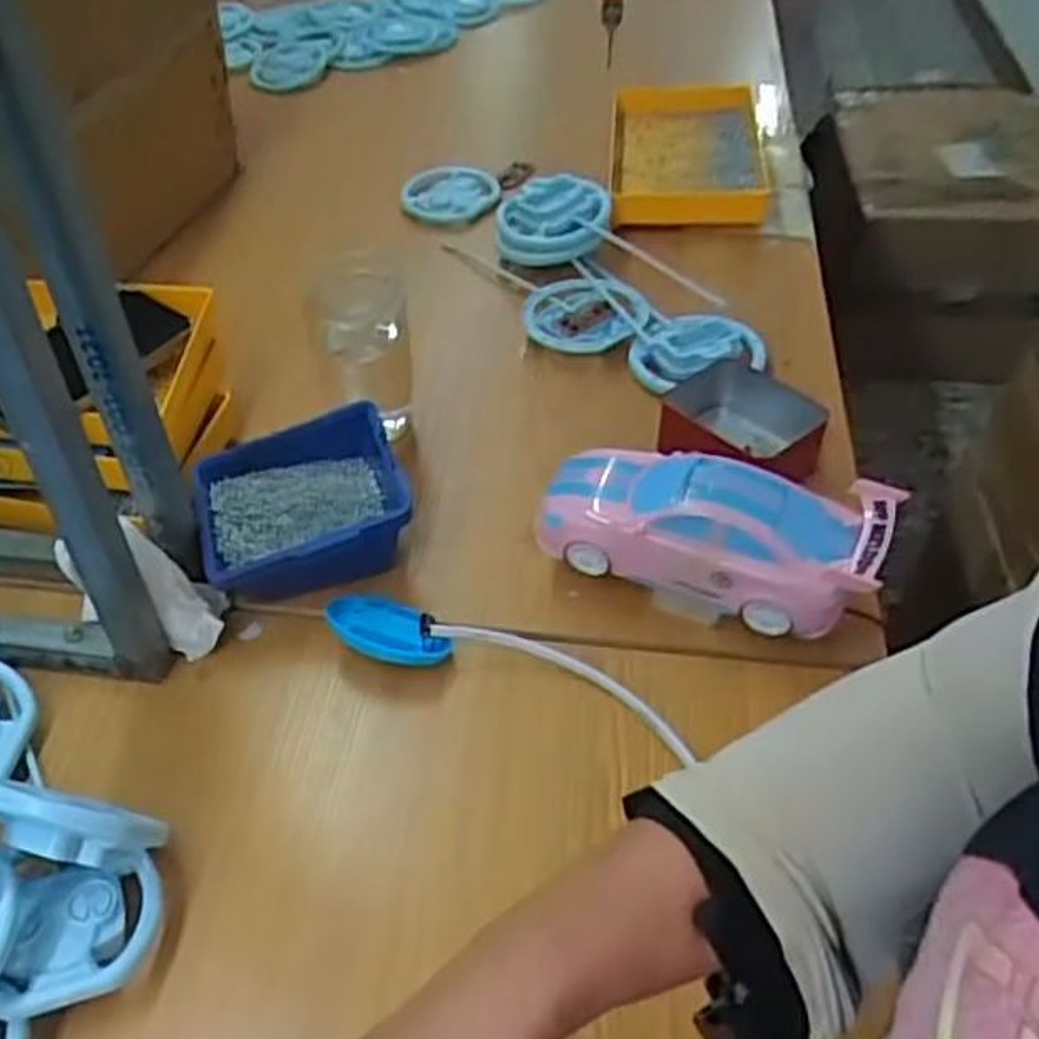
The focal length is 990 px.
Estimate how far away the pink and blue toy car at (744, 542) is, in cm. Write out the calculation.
Edges: (538, 511), (882, 570)
True size ≈ 20.8 cm
Apparent size = √((882 - 538)² + (570 - 511)²) = 349 px
Depth = focal length × true size / apparent size = 990 × 20.8 / 349 = 59.0 cm
